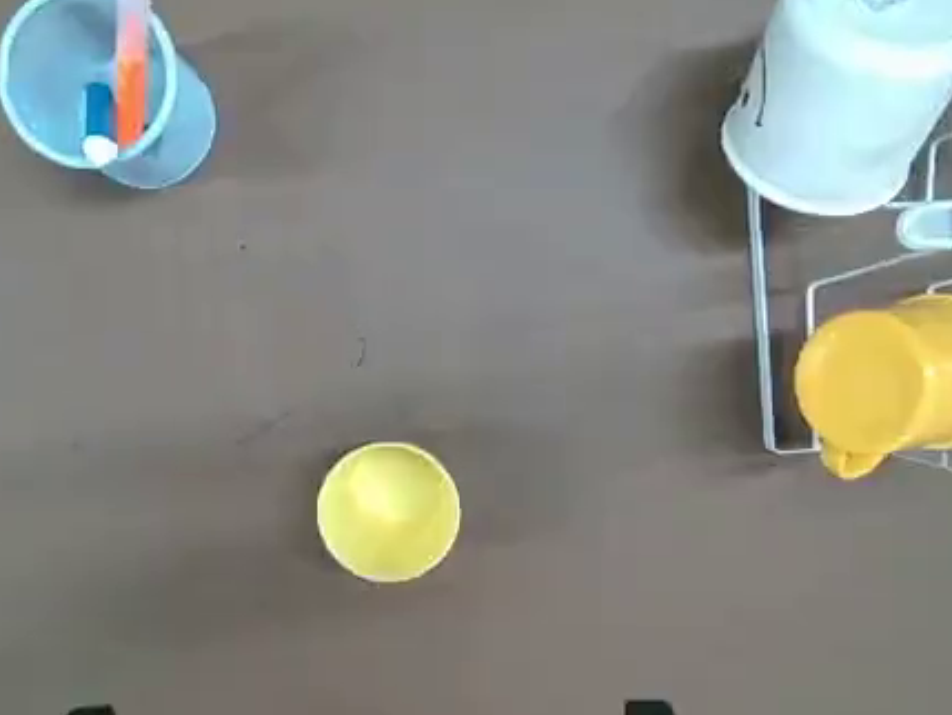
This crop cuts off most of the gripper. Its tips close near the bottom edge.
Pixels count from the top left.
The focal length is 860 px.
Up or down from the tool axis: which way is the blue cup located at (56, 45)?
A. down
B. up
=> B.
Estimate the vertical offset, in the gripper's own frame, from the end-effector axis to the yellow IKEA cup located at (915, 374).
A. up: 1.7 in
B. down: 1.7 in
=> A.
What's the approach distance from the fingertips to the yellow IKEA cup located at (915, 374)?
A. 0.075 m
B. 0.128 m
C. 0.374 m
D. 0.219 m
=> D.
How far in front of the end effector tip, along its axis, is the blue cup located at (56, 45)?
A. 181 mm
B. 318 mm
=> B.
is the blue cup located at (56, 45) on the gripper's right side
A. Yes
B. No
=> B.
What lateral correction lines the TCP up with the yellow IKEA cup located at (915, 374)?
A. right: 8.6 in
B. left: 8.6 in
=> A.
